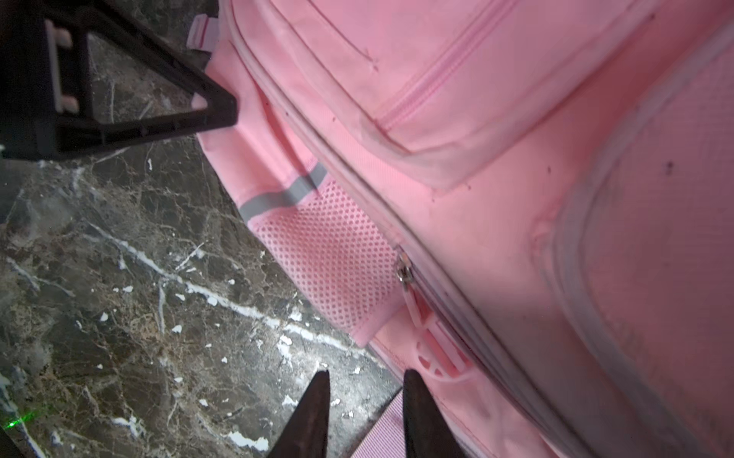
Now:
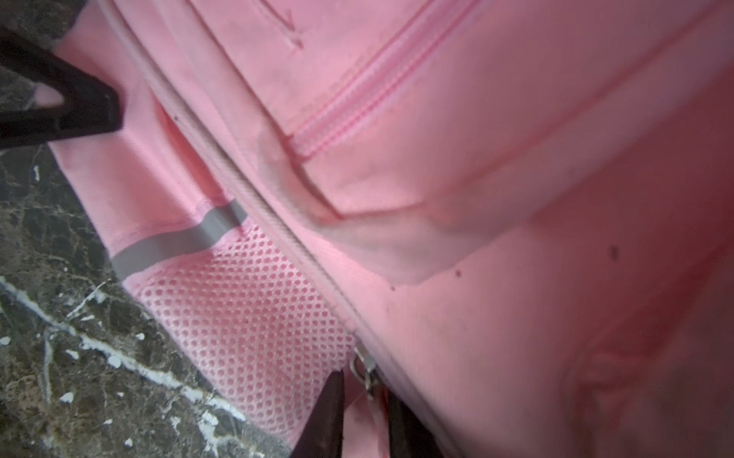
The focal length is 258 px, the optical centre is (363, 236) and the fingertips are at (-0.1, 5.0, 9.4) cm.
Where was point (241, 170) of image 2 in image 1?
[330, 145]
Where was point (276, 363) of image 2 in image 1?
[343, 281]
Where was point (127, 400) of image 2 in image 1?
[222, 329]
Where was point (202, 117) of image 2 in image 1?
[304, 113]
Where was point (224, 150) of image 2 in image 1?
[319, 133]
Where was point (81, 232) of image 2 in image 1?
[184, 207]
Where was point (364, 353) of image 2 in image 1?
[406, 258]
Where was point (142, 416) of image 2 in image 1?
[234, 341]
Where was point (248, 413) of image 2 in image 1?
[325, 313]
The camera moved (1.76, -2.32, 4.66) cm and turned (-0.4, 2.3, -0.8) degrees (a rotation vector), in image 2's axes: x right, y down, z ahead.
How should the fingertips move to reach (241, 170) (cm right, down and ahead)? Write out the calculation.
Same point in image 1: (330, 145)
Lens distortion: small
With the camera's turn undone = (330, 145) rotated by (0.4, -2.3, 0.8) degrees = (321, 142)
Shift in x = 321 − 241 = 80 px
Pixels from centre = 321 − 363 = -42 px
Depth = (focal length × move right − pixels from centre × move ahead) / shift = (258 × 1.76 − (-42) × 4.66) / 80 = (454.08 − (-195.72)) / 80 = 649.8 / 80 = 8.1 cm
Right of the camera = (x − centre x) × depth / focal length = (241 − 363) × 8.1 / 258 = -3.8 cm
Down from the camera = (y − centre y) × depth / focal length = (170 − 236) × 8.1 / 258 = -2.1 cm
From the fingertips = (right, down, depth) − fingertips = (-3.8, -2.1, 8.1) − (-0.1, 5.0, 9.4) = (-3.7, -7.1, -1.3) cm
If I closed now, would that point be between the fingertips? no
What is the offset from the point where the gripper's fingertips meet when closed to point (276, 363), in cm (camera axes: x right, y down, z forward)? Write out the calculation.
Same point in image 1: (343, 281)
Lens distortion: small
With the camera's turn undone = (343, 281) rotated by (0.4, -2.3, 0.8) degrees = (332, 279)
Shift in y = 279 − 363 = -84 px
Pixels from centre = 279 − 236 = 43 px
Depth = (focal length × move down − pixels from centre × move ahead) / shift = (258 × (-2.32) − 43 × 4.66) / (-84) = (-598.56 − 200.38) / (-84) = -798.94 / (-84) = 9.5 cm
Right of the camera ≈ -3.2 cm
Down from the camera ≈ 4.4 cm
From the fingertips = (right, down, depth) − fingertips = (-3.2, 4.4, 9.5) − (-0.1, 5.0, 9.4) = (-3.1, -0.6, 0.1) cm
If I closed now, would that point be between the fingertips? maybe
